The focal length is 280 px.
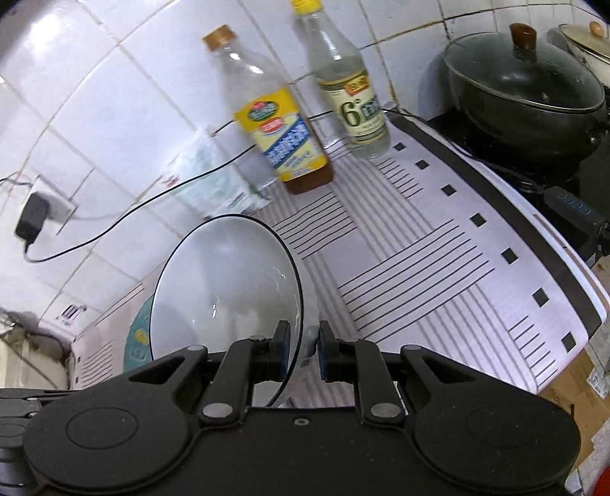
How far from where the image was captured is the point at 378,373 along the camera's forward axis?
0.238 ft

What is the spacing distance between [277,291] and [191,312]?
59mm

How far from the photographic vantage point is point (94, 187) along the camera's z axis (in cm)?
35.3

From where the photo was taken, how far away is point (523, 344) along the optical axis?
7.92 inches

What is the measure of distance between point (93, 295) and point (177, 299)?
51.5 cm

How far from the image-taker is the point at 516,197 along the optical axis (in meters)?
0.266

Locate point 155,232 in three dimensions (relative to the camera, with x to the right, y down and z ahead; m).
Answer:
(-0.265, -0.055, 0.465)

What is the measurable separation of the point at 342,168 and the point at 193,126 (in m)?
0.234

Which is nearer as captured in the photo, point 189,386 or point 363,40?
point 189,386

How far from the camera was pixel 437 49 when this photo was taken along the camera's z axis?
1.163 ft

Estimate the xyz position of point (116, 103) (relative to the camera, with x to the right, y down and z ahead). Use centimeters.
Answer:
(-25.3, -21.8, 28.1)

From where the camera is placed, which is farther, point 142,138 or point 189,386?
point 142,138

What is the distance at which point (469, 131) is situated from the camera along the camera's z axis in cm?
35.4

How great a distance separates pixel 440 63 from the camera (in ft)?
1.238

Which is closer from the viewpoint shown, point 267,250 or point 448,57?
point 267,250

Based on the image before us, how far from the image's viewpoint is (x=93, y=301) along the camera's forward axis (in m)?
0.518

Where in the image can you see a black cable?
(141, 205)

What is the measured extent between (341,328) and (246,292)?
0.157 m
